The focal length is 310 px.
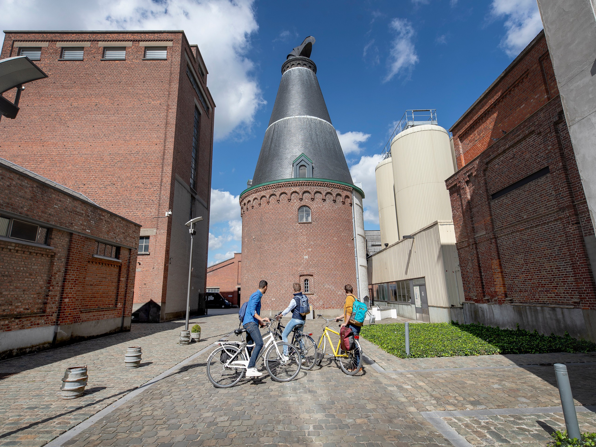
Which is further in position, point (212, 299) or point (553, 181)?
point (212, 299)

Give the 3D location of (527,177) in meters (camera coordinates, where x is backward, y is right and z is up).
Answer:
(-10.02, 7.35, 1.46)

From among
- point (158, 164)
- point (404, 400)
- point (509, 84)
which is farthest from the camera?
point (158, 164)

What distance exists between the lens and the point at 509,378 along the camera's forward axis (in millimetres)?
5605

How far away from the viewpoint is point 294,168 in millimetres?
22016

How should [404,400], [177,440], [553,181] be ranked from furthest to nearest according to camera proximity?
[553,181]
[404,400]
[177,440]

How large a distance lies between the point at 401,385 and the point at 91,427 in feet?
15.2

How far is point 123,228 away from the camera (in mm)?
13086

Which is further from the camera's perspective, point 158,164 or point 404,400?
point 158,164

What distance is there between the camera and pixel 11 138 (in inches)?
792

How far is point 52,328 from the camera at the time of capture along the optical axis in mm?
9375

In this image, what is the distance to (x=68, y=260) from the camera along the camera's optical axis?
10.0 meters

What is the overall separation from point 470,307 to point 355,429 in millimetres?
11204

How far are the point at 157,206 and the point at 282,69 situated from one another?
16941mm

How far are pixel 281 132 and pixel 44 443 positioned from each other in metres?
22.6

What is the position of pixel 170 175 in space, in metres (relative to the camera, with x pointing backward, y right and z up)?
(-19.23, -7.83, 2.97)

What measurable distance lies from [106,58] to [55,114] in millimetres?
5216

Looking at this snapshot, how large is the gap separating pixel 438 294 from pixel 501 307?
364 cm

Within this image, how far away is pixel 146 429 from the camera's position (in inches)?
150

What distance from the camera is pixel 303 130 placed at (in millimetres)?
23672

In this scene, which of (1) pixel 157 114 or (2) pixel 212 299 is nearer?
(1) pixel 157 114

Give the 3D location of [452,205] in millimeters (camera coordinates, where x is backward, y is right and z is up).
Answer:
(-14445, 7116, 832)

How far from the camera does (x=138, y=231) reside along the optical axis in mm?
14336
